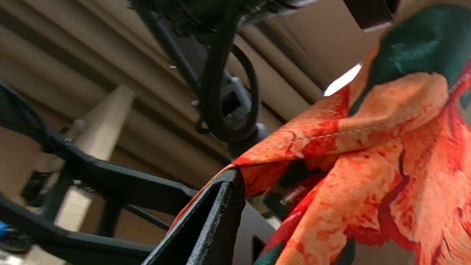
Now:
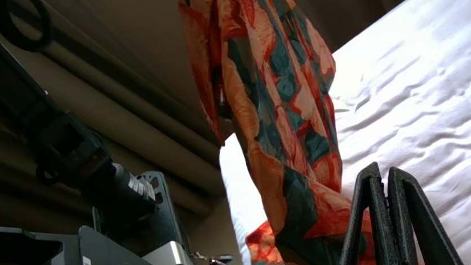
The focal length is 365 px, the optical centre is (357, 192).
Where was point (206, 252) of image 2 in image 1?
hidden
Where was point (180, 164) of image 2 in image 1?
[293, 112]
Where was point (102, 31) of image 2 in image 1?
out of view
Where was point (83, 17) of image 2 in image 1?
out of view
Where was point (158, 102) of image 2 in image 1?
[282, 45]
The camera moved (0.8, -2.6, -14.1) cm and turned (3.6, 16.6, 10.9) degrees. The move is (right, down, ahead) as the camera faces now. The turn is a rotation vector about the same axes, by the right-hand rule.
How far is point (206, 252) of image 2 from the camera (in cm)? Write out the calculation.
In image 1: hidden, so can't triangulate
Depth by eye: about 164.3 cm
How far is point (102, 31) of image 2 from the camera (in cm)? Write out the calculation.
In image 1: out of view, so can't triangulate
Depth by eye: about 116.2 cm
